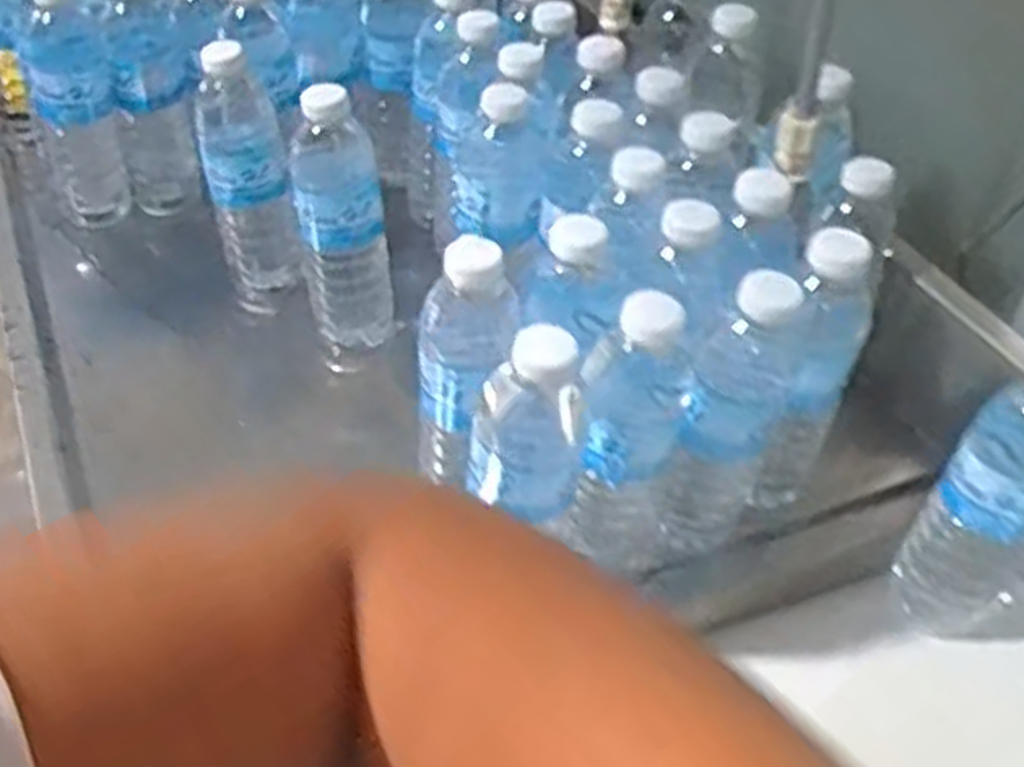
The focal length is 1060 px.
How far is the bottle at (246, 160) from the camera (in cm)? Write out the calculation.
Edge pixels: (218, 39), (272, 314)
Actual size ≈ 21.7 cm
Apparent size = √((272 − 218)² + (314 − 39)²) = 280 px
Distance = focal length × actual size ÷ apparent size = 1060 × 21.7 ÷ 280 = 82.2 cm
